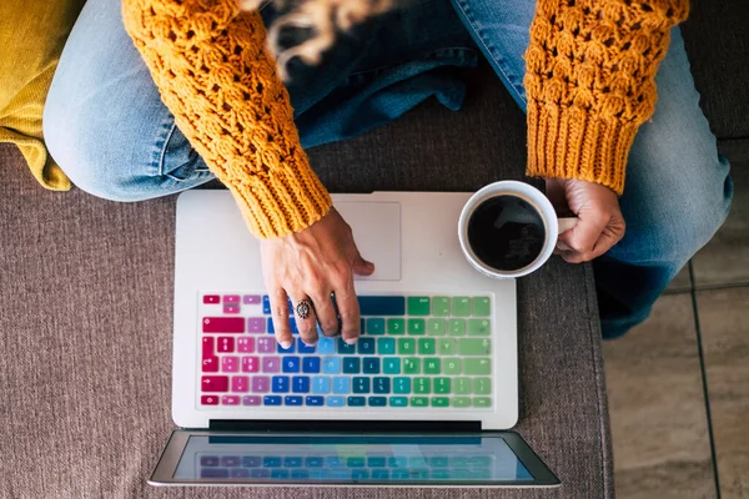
Looking through the camera, the surface at (733, 134) is about 1178 millimetres away.
From the colorful laptop keyboard at (341, 369) to the surface at (537, 356) it is 190 millimetres.
The laptop at (332, 384) appears at a camera distance of 984 millimetres.
distance from the white ceramic mug at (533, 202) to the laptop at (332, 384) is roughly 252 millimetres
From the lens, the colorful laptop keyboard at (341, 369) is about 984 millimetres away.
Looking through the camera, the white ceramic mug at (533, 202) is about 946 millimetres away.
The surface at (18, 346) appears at a camera distance of 1008 millimetres.
Along the camera's viewing axis, the surface at (298, 388) is 982 millimetres out.
